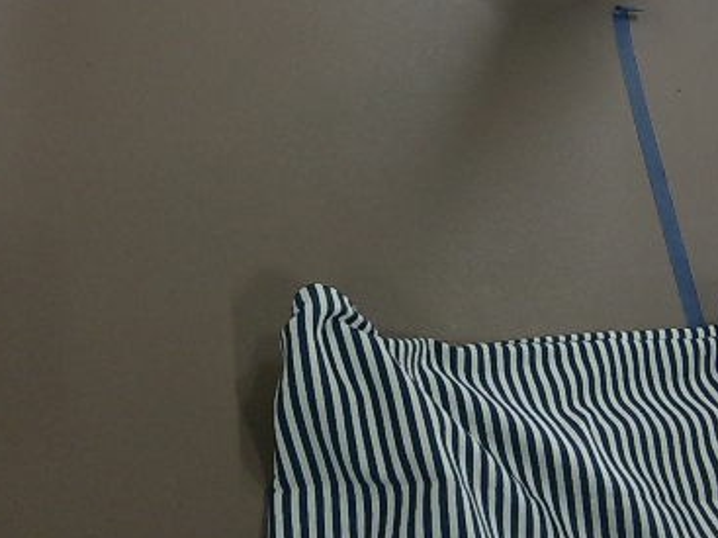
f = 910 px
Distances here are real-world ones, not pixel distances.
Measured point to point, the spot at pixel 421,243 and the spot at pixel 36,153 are 0.17 meters apart.
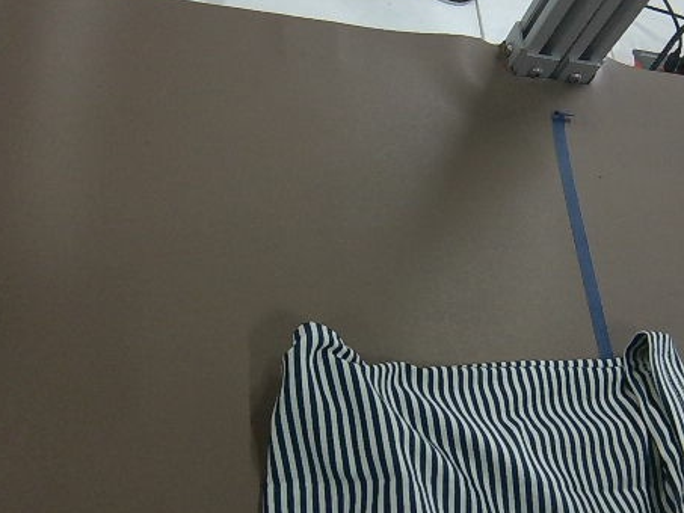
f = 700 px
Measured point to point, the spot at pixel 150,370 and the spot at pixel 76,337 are 0.04 meters apart.
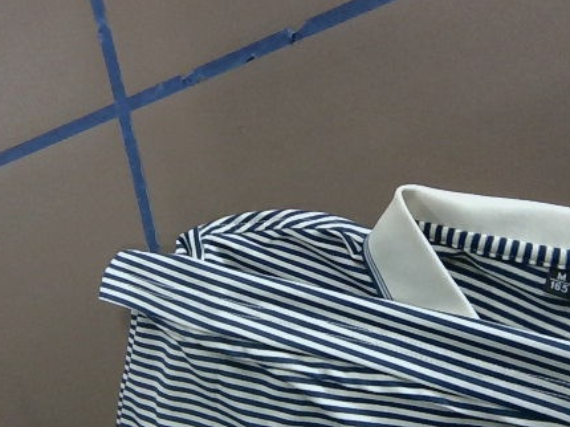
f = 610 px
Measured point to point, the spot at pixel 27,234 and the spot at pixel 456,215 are 0.30 meters apart.
